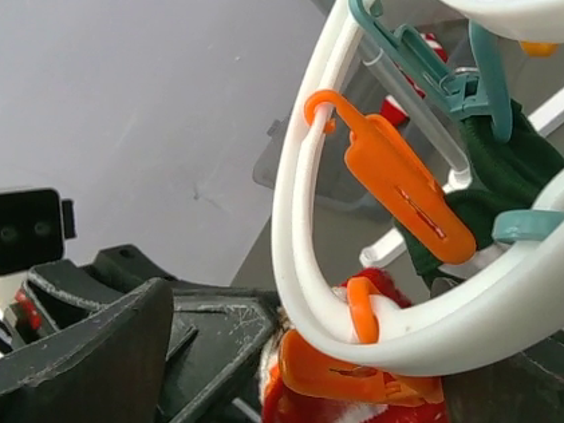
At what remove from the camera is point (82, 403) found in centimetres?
9.0

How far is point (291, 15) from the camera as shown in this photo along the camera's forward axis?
1040mm

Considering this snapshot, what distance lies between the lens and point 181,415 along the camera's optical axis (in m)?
0.207

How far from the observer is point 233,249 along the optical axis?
1049mm

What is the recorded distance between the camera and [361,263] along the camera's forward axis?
0.758 meters

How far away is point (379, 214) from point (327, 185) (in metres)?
0.164

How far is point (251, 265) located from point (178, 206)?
6.72 inches

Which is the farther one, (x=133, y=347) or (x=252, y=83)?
(x=252, y=83)

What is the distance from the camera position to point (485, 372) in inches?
4.02

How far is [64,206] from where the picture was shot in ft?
0.974

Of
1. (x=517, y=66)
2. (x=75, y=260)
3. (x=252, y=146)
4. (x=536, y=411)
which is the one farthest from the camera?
(x=252, y=146)

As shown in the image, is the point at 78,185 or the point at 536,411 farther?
the point at 78,185

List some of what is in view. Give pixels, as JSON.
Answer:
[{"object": "orange clip", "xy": [355, 371]}]

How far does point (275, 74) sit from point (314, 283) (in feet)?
3.170

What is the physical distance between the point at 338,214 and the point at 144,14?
464mm

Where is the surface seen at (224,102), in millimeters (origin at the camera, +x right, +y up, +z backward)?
(-106, 204, -991)

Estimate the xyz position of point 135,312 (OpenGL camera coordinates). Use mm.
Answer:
(-32, -22, -117)

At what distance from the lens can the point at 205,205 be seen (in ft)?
3.286
